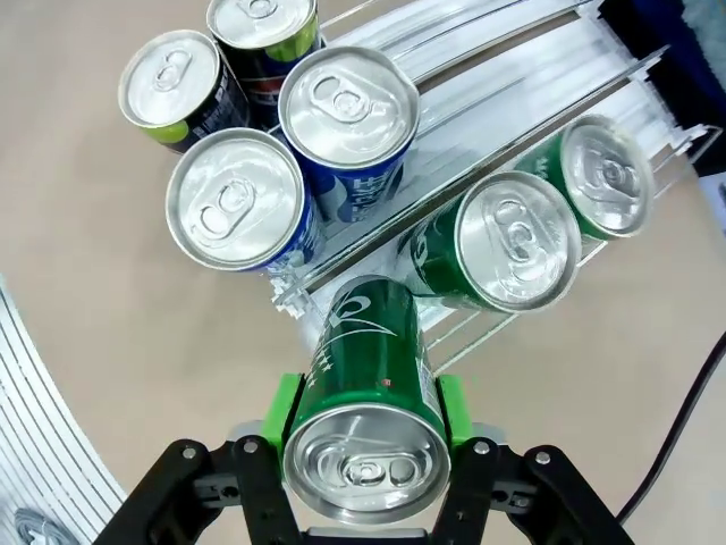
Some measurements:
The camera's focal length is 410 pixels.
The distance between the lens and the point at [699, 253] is 0.285 m.
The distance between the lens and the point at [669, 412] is 0.284 m.
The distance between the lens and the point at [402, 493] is 0.110 m.
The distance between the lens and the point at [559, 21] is 0.282 m.
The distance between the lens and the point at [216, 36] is 0.155 m.
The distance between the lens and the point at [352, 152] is 0.139 m.
